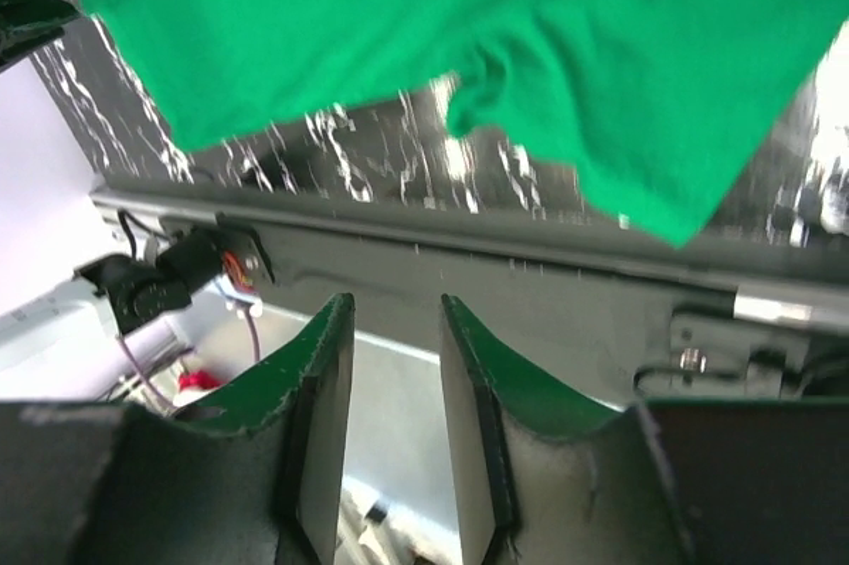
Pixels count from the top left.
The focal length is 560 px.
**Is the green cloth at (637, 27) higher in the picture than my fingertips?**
yes

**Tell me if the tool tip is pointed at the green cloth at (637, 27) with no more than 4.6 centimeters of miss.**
no

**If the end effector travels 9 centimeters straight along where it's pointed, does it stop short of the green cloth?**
yes

